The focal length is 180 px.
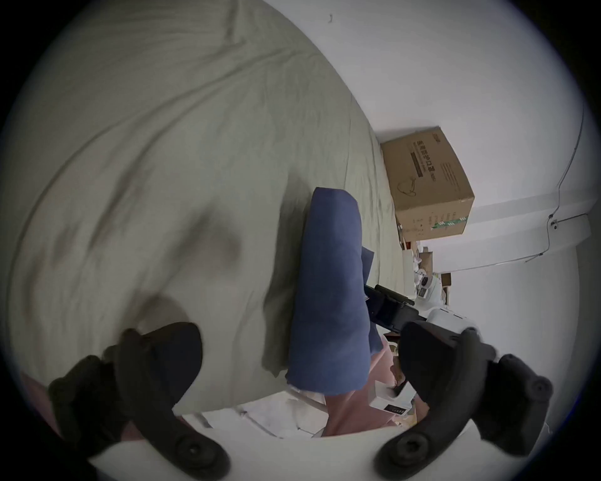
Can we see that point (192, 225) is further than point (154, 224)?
Yes

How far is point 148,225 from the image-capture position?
0.084 metres

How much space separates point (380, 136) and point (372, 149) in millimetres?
519

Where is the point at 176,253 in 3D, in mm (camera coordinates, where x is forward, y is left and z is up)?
(98, 81, -8)

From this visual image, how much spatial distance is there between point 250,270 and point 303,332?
0.228ft

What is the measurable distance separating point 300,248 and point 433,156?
118.0cm

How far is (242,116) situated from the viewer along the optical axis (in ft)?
0.504

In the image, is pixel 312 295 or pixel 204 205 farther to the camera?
pixel 312 295

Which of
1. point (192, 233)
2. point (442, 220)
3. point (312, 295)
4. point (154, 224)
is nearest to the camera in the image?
point (154, 224)

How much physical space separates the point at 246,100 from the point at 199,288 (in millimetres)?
205

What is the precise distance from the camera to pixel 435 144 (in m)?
0.836

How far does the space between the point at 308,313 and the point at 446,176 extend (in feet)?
3.671

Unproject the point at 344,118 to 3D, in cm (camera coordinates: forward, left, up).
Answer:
(46.1, -13.7, 38.3)

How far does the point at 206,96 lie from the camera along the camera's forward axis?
0.119 metres

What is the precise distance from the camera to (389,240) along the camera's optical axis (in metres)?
0.622

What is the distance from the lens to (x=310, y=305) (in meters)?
0.145

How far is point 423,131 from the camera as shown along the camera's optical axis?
91.4 centimetres

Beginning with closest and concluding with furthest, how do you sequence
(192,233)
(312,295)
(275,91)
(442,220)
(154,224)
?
(154,224) < (192,233) < (312,295) < (275,91) < (442,220)

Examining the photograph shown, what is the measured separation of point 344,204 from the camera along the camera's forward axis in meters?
0.176

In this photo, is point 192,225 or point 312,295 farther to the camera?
point 312,295

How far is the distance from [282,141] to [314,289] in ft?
0.587

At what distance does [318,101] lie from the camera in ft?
1.064

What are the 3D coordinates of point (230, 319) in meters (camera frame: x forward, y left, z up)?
(0.121, 0.054, -0.060)
